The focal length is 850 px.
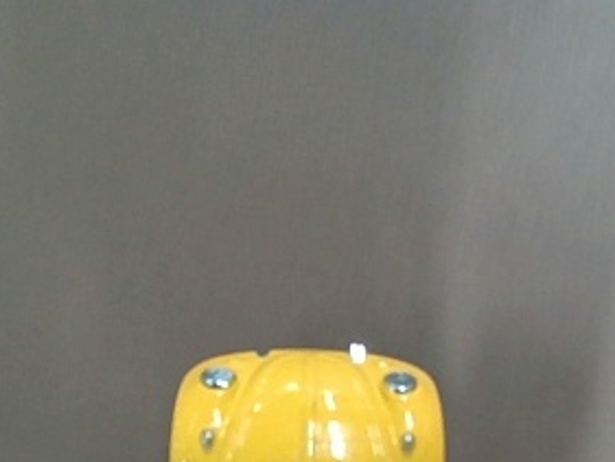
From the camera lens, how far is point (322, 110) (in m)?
0.156

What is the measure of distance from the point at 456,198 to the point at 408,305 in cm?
2.1

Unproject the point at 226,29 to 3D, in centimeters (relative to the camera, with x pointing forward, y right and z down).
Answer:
(15.9, -1.4, -3.6)

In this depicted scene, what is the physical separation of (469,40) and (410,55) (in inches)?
0.43

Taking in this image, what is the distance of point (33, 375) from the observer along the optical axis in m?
0.157

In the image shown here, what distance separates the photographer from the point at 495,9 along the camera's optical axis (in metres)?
0.155

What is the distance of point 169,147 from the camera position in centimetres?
15.8

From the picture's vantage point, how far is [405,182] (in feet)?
0.504

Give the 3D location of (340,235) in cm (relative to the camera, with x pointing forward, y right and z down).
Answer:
(15.4, 0.6, 0.1)

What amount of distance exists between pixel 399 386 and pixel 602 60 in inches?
2.69

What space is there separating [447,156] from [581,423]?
0.176ft

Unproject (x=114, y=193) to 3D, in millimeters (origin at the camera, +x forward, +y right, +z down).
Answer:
(159, -35, -6)

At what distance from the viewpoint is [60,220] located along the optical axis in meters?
0.159

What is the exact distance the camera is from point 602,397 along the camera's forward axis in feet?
0.481

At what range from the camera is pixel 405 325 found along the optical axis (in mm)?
151

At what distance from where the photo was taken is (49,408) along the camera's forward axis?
0.513ft

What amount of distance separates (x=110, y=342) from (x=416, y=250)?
0.191 ft

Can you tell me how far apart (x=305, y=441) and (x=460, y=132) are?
2.42 inches
